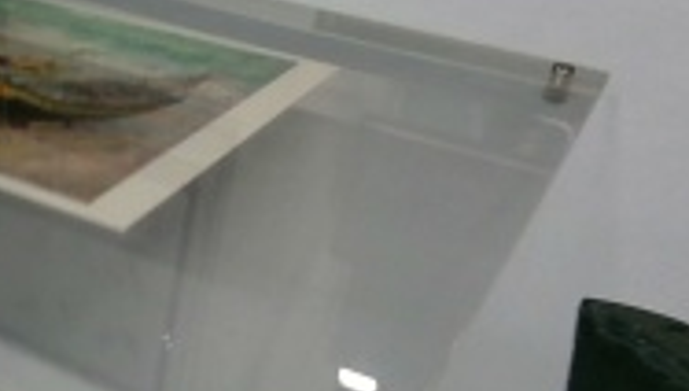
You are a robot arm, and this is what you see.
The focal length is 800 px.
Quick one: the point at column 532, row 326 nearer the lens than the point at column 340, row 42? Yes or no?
yes
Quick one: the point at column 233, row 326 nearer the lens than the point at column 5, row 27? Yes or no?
yes
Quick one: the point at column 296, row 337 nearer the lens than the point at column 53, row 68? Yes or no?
yes
